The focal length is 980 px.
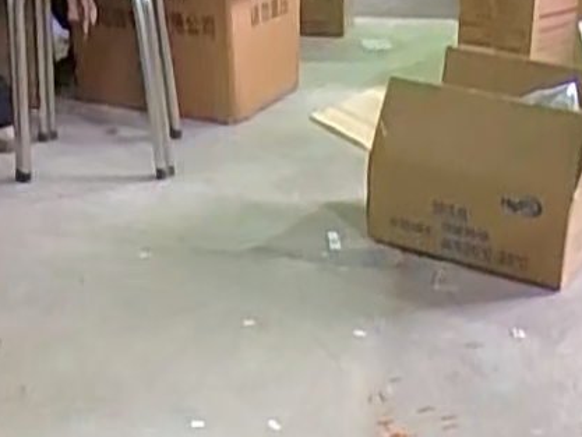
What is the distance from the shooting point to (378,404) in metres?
1.353

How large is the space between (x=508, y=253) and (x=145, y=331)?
0.612 m

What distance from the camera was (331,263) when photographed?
173.7 cm

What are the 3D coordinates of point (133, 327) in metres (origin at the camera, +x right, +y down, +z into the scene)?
(-0.252, 0.176, 1.605)

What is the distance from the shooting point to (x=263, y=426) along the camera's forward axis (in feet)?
4.353

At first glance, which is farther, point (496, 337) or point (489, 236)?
point (489, 236)

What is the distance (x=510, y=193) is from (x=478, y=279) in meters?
0.159

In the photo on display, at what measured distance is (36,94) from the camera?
90.11 inches

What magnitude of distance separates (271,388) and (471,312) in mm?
363

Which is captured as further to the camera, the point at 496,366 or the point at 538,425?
the point at 496,366

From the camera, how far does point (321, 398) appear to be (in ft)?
4.529

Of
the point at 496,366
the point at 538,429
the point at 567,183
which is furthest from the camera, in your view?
the point at 567,183

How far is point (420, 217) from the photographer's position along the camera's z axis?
1.733 meters

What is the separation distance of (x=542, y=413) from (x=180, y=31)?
1413 mm

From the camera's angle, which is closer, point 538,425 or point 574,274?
point 538,425

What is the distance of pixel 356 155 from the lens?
206.2 centimetres

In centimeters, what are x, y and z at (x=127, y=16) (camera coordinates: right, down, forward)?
(-41.1, -51.3, 253.9)

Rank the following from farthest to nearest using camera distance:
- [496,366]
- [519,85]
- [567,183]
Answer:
[519,85], [567,183], [496,366]

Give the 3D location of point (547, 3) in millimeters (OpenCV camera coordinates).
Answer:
(653, -547, 2459)

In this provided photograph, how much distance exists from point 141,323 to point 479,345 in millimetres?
541

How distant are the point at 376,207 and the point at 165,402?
55.5 cm

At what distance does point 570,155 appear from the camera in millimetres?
1534

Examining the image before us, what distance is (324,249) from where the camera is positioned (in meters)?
1.749
